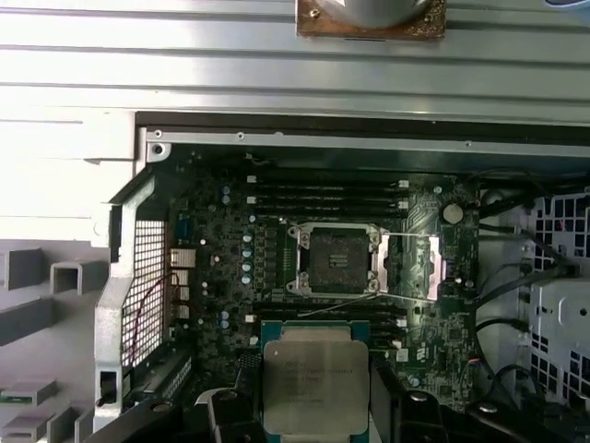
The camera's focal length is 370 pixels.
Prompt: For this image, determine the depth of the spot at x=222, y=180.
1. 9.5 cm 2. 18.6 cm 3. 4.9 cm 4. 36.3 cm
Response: 4

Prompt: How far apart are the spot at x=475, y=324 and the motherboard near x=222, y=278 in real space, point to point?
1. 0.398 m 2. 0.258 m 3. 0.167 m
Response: 2

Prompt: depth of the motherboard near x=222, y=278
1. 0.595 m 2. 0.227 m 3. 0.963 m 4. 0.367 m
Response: 4

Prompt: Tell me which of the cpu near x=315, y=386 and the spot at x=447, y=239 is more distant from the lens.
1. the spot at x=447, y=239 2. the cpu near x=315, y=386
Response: 1

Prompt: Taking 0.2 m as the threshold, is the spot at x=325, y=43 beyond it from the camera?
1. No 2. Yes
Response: 2

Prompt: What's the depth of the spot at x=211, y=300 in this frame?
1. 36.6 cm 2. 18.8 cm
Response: 1

